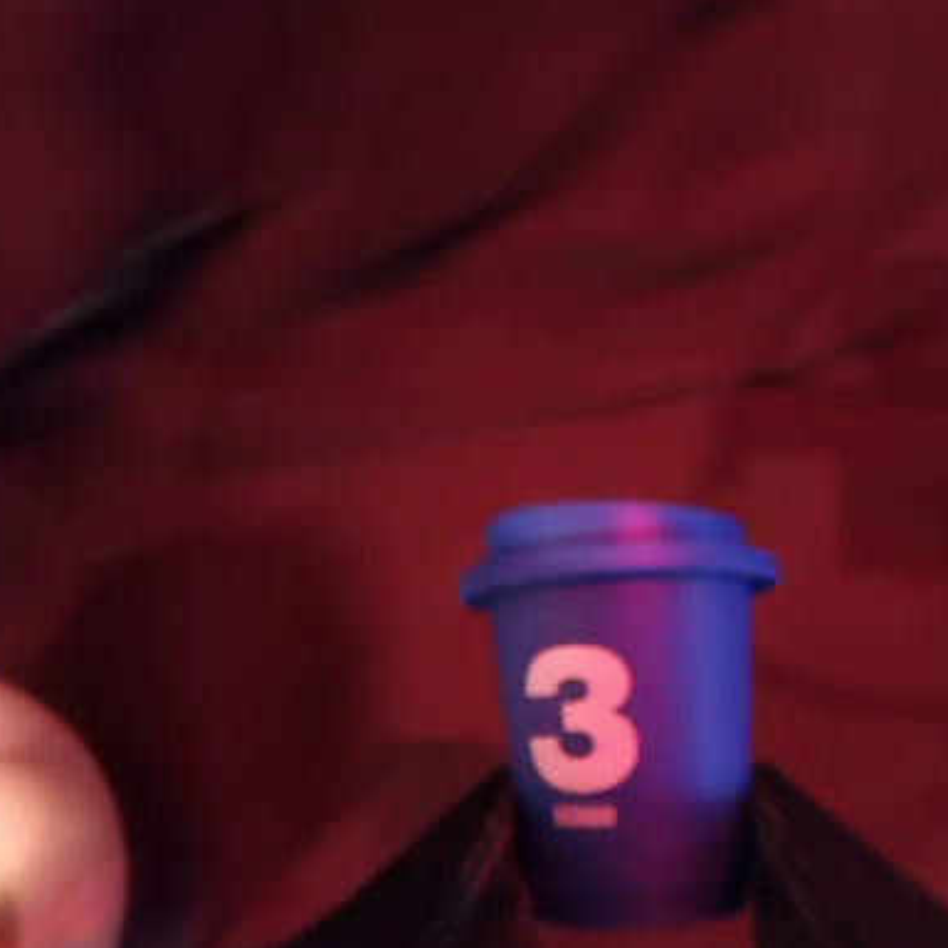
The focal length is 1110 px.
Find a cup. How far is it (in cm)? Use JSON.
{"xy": [618, 601], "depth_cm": 10.9}
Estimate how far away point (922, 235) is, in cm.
26.7
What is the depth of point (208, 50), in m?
0.212
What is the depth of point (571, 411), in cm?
27.9
